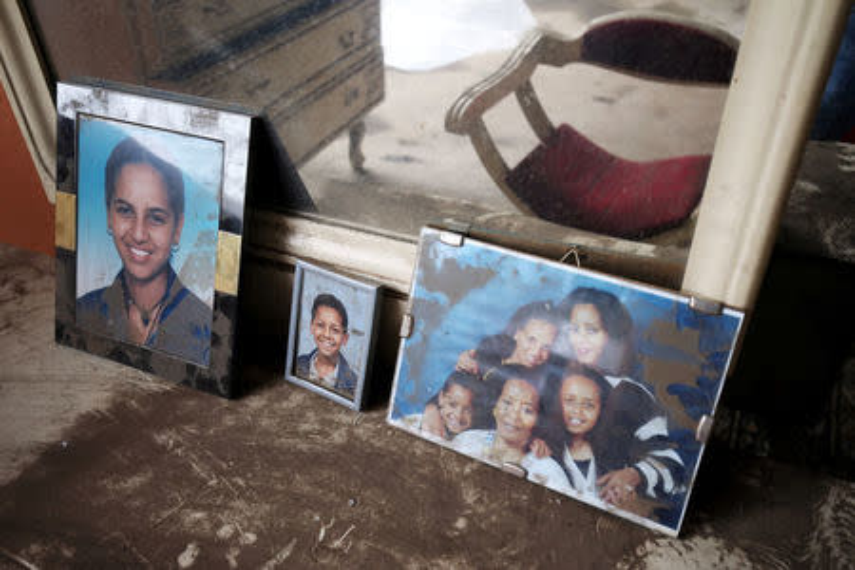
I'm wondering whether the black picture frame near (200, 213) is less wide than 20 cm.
yes
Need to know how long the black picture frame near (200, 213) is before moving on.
26.6 cm or so.
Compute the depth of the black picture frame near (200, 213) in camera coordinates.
Somewhere near 82.2 cm.
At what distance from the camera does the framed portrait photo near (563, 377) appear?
Looks like 74.5 cm.
